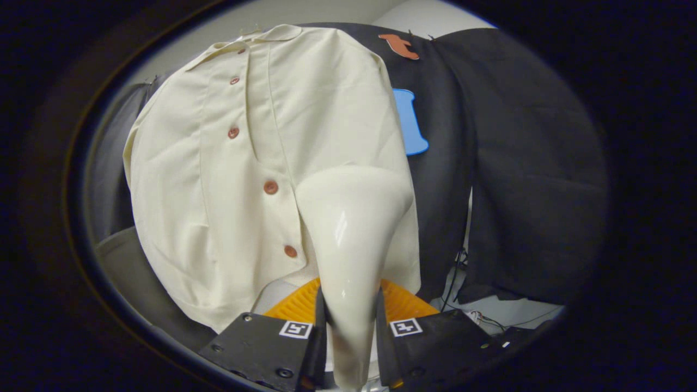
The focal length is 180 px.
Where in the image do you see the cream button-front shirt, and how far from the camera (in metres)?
[218,179], 0.149 metres

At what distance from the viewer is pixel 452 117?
60.3cm

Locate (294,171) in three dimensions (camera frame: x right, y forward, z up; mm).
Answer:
(-60, 178, 38)

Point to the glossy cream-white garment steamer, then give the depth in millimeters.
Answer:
[348, 239], 112 millimeters

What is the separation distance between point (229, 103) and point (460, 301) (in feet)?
5.237

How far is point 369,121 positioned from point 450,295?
1.464 meters

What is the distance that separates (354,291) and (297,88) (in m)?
0.241

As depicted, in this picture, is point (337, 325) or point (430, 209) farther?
point (430, 209)

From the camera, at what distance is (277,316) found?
0.073 metres

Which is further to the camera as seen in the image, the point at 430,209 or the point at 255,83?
the point at 430,209

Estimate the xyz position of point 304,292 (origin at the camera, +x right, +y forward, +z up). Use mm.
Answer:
(-33, 107, -72)

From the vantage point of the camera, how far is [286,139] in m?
0.173

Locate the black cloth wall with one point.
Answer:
(517, 163)

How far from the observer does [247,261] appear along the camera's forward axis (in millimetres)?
155

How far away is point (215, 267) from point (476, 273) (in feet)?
4.074

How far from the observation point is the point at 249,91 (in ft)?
0.488

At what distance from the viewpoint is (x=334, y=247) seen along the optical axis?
0.113 metres

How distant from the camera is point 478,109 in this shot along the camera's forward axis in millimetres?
556

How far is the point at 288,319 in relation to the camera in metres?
0.073

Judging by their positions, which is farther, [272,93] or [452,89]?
[452,89]
